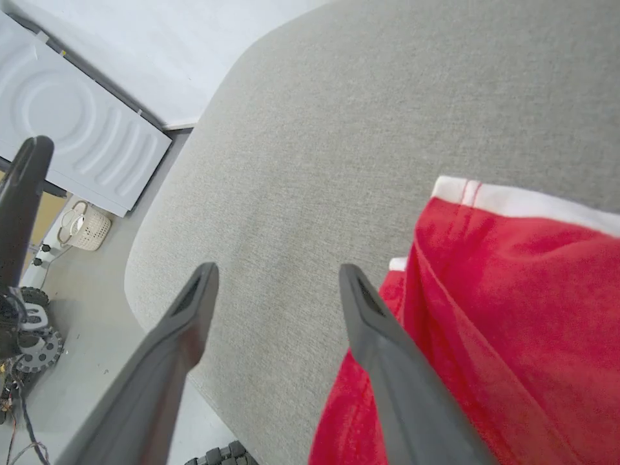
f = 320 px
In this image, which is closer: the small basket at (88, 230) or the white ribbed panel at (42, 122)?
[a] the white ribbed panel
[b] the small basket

[a]

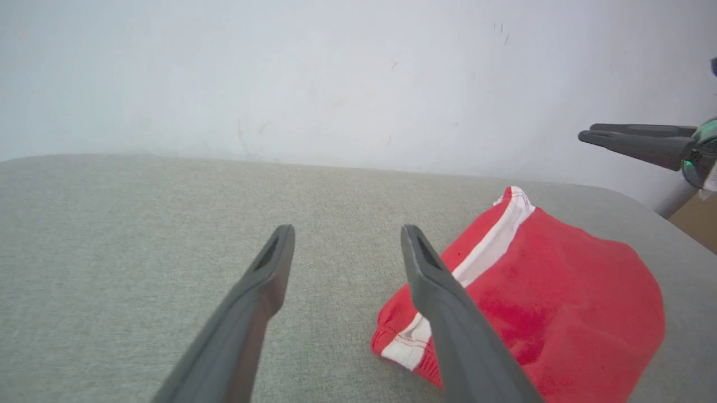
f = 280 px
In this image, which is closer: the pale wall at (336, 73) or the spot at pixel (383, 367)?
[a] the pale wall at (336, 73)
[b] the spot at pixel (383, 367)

[b]

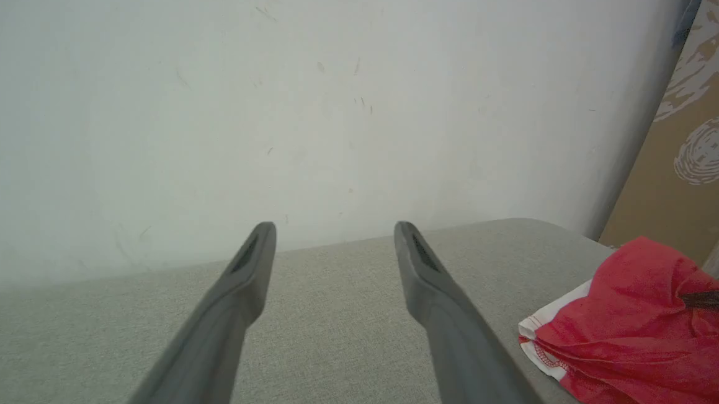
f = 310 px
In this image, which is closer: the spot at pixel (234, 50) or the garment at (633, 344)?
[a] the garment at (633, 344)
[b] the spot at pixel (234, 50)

[a]

